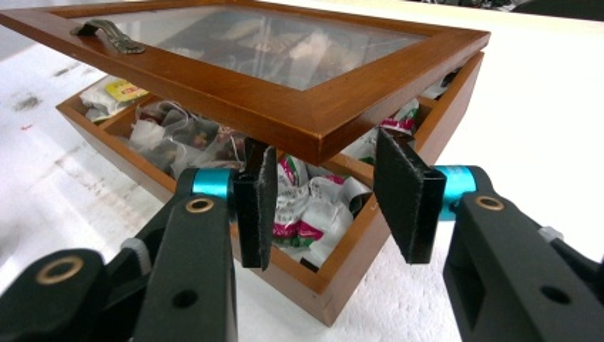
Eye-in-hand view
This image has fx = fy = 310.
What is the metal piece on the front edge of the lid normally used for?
It is a handle, normally used for lifting the lid open.
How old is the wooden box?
I can't tell the box's age from the photo.
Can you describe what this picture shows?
A black two-fingered gripper with bright blue bands is by the corner of a brown wooden box on a white surface, its clear-paned lid partly open over compartments filled with small packets.
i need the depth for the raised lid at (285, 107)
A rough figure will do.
10 cm, roughly.
